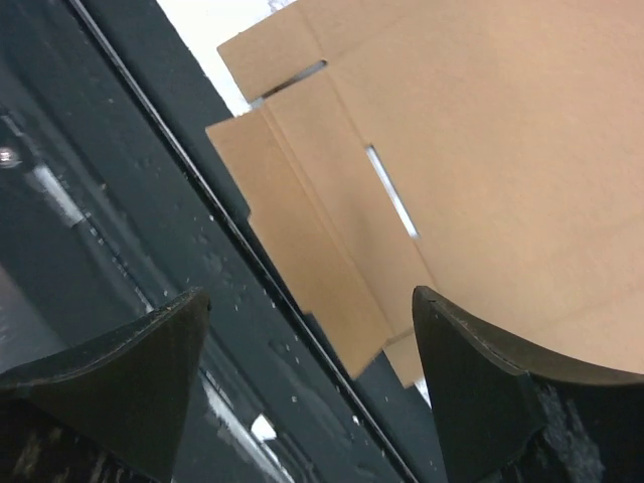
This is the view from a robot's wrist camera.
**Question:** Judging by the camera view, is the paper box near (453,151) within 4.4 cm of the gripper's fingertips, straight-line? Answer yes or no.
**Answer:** no

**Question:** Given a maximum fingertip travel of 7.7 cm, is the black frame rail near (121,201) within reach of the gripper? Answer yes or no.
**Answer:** no

